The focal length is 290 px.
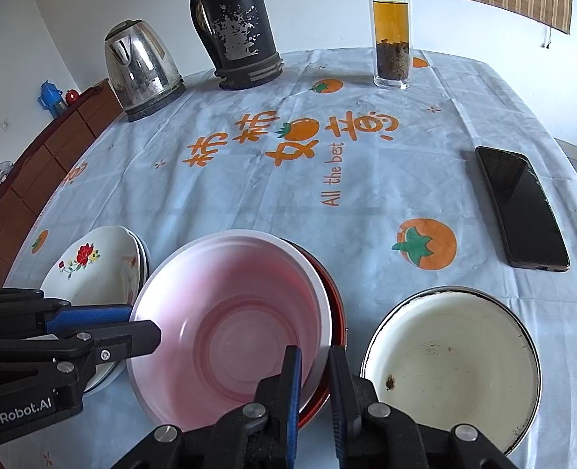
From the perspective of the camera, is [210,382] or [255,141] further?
[255,141]

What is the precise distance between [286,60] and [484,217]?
1.835 ft

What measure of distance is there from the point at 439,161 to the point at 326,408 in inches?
10.56

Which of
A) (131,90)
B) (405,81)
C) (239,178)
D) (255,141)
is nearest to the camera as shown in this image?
(239,178)

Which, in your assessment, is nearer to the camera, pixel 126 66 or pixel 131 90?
pixel 126 66

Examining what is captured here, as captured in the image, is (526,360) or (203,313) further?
(203,313)

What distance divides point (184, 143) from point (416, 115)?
336mm

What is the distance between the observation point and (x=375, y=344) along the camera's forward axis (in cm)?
13.6

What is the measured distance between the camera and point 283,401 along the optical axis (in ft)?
0.254

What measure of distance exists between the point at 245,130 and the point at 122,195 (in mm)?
200

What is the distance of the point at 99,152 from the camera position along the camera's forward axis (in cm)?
53.0

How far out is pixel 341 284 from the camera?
212 mm

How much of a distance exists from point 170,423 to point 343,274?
0.160 m

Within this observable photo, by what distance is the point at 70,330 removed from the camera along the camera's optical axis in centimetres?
9.9

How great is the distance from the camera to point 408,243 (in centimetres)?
22.2

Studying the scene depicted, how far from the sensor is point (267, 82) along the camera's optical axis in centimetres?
50.2

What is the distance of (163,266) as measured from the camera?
160 mm

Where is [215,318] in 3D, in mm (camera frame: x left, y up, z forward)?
(48, -53, 177)

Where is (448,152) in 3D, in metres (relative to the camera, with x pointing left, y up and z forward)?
(-0.180, 0.102, 0.285)

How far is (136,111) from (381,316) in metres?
0.668

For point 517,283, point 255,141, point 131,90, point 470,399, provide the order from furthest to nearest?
point 131,90, point 255,141, point 517,283, point 470,399

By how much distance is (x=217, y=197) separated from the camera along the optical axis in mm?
307

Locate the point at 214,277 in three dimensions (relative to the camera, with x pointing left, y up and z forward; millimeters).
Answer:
(46, -26, 173)
